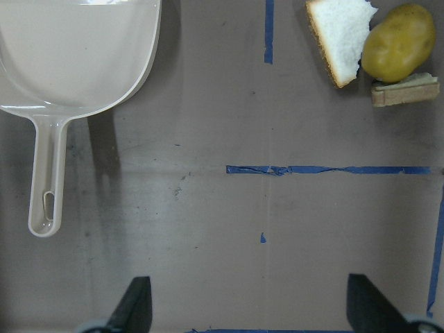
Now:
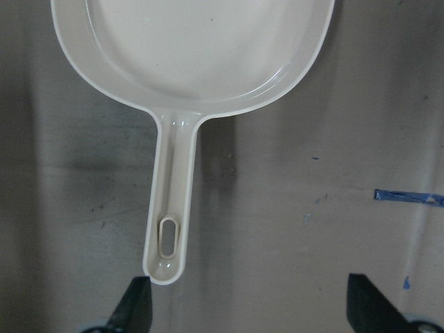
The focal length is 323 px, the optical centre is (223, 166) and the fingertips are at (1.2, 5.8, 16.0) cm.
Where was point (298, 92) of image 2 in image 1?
[157, 96]
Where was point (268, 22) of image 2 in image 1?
[127, 47]
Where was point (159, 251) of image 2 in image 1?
[45, 216]
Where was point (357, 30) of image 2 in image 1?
[194, 47]
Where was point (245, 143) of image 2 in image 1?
[123, 138]
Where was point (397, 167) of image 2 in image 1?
[240, 147]
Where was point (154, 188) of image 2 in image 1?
[34, 171]
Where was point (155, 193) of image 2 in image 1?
[35, 174]
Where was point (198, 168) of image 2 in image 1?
[91, 159]
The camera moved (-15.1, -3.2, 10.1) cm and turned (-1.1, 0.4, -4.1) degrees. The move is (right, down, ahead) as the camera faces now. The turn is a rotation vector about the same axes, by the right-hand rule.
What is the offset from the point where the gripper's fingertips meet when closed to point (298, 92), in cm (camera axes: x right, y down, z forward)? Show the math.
In image 1: (157, 96)
Lens distortion: small
Corrected for the turn = (157, 96) rotated by (1.1, -0.4, 4.1) degrees = (160, 85)
Parallax in x = 160 - 298 = -138 px
Pixels from centre = 160 - 223 = -63 px
Depth = (focal length · move right - pixels from centre · move ahead) / parallax = (323 · (-15.1) - (-63) · 10.1) / (-138) = (-4877.3 - (-636.3)) / (-138) = -4241 / (-138) = 30.7 cm
Right of the camera = (x - centre x) · depth / focal length = (298 - 223) · 30.7 / 323 = 7.1 cm
Down from the camera = (y - centre y) · depth / focal length = (92 - 166) · 30.7 / 323 = -7.0 cm
Offset = (right, down, depth) - fingertips = (7.1, -7.0, 30.7) - (1.2, 5.8, 16.0) = (5.9, -12.8, 14.7) cm
If I closed now, would that point be between the fingertips? no
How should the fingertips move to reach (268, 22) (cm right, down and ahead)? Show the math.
In image 1: (127, 47)
Lens distortion: small
Corrected for the turn = (127, 47) rotated by (1.1, -0.4, 4.1) degrees = (133, 33)
Parallax in x = 133 - 268 = -135 px
Pixels from centre = 133 - 223 = -90 px
Depth = (focal length · move right - pixels from centre · move ahead) / parallax = (323 · (-15.1) - (-90) · 10.1) / (-135) = (-4877.3 - (-909)) / (-135) = -3968.3 / (-135) = 29.4 cm
Right of the camera = (x - centre x) · depth / focal length = (268 - 223) · 29.4 / 323 = 4.1 cm
Down from the camera = (y - centre y) · depth / focal length = (22 - 166) · 29.4 / 323 = -13.1 cm
Offset = (right, down, depth) - fingertips = (4.1, -13.1, 29.4) - (1.2, 5.8, 16.0) = (2.9, -18.9, 13.4) cm
If I closed now, would that point be between the fingertips? no
